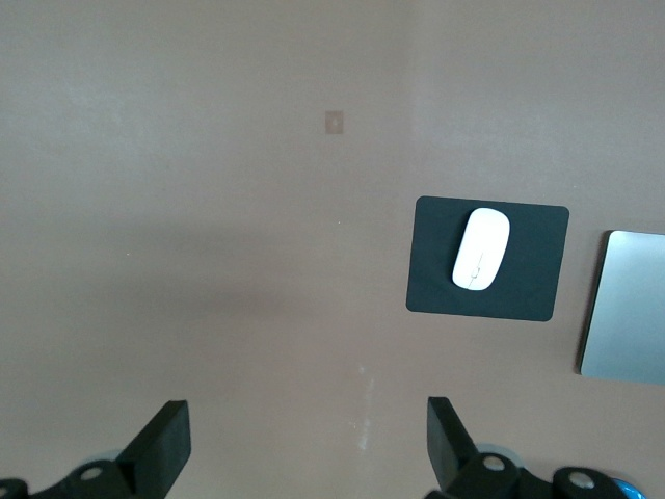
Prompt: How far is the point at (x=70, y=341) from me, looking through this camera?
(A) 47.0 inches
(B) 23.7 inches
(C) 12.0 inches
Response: (B)

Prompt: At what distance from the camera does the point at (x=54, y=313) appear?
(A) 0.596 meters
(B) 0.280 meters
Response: (A)

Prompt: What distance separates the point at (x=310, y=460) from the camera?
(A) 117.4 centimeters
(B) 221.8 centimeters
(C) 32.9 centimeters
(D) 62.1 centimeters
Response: (D)

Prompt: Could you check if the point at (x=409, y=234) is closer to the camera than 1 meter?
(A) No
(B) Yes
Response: (B)

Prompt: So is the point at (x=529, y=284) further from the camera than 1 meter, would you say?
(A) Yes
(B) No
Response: (B)

